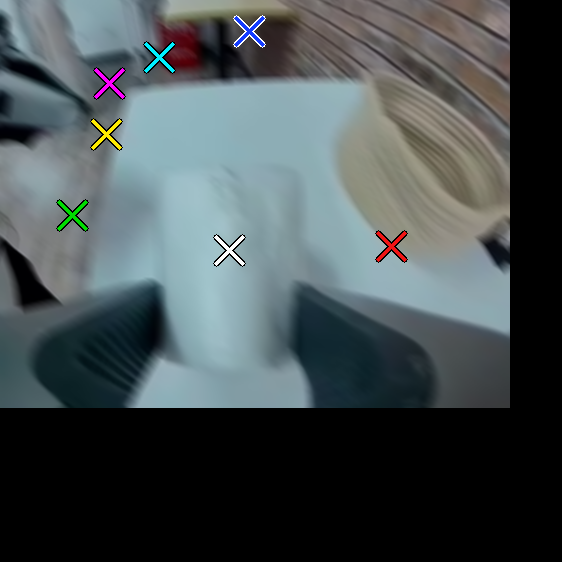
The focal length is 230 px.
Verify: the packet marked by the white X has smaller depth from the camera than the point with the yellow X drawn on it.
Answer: Yes.
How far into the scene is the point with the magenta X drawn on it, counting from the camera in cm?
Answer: 172.7 cm.
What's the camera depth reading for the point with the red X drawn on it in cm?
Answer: 21.5 cm.
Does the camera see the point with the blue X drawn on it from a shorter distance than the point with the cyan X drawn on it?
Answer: Yes.
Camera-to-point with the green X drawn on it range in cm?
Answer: 100.3 cm.
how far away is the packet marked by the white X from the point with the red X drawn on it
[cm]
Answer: 19.5 cm.
